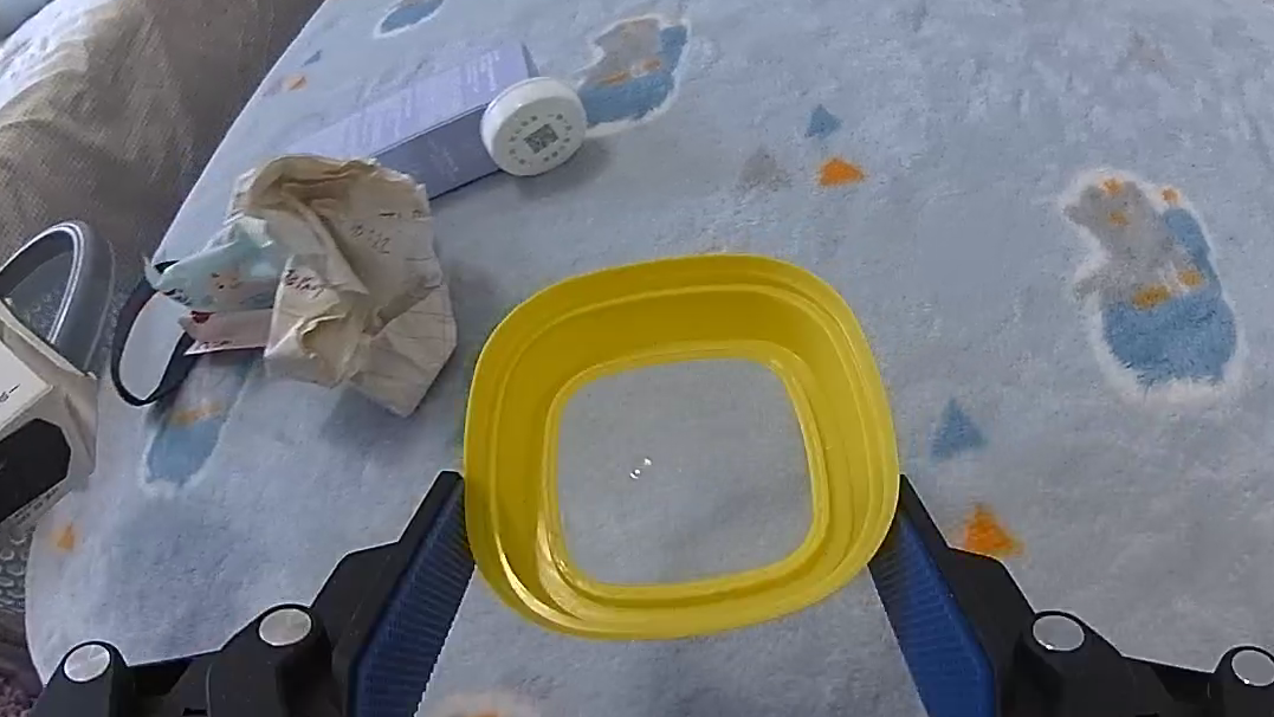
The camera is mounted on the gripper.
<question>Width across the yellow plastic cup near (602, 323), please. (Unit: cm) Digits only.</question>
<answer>7.3</answer>
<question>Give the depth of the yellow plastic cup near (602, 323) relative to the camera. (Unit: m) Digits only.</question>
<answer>0.138</answer>
